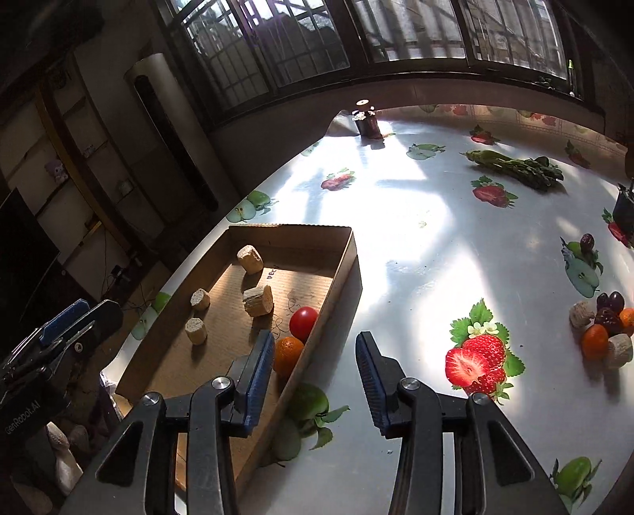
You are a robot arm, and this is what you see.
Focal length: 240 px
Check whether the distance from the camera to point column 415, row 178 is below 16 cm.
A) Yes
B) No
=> B)
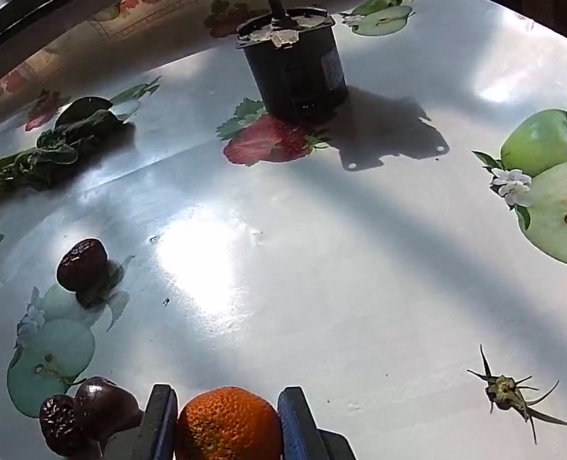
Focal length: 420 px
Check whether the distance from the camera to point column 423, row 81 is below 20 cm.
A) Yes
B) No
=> B)
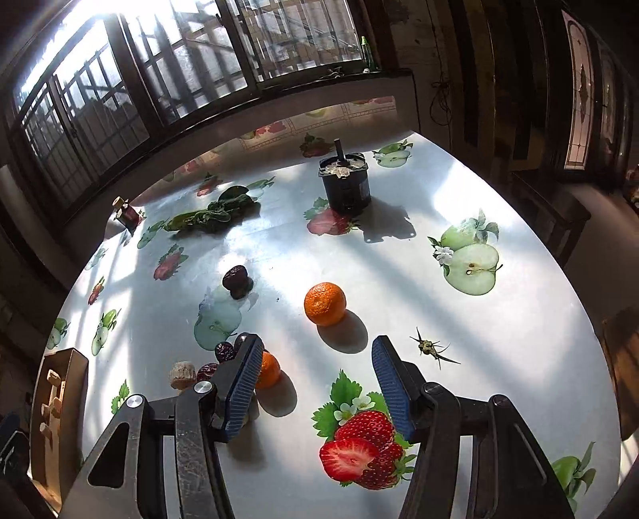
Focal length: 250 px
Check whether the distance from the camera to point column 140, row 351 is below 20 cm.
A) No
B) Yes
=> A)
